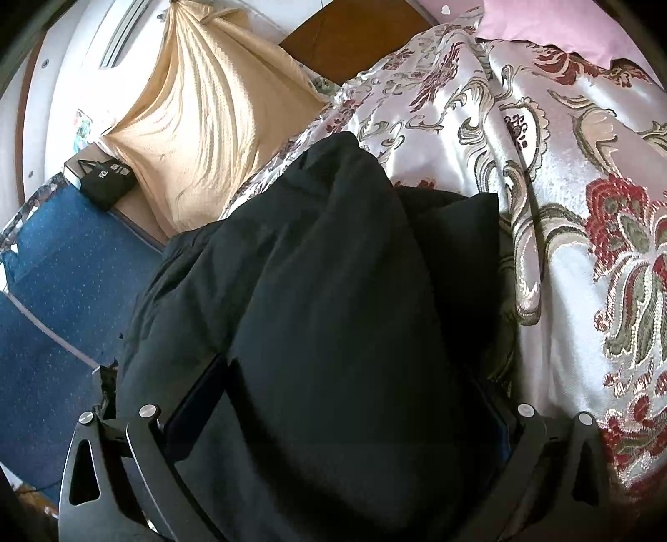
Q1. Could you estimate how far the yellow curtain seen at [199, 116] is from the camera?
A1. ~101.7 centimetres

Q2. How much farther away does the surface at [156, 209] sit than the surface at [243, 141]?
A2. ~21.7 centimetres

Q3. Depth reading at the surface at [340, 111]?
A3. ~54.2 centimetres

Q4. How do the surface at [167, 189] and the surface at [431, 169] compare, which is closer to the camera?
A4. The surface at [431, 169]

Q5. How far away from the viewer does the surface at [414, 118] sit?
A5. ~25.9 centimetres

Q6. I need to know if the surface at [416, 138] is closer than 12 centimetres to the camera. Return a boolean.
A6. False

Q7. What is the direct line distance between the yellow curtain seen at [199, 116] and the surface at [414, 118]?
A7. ~129.9 centimetres

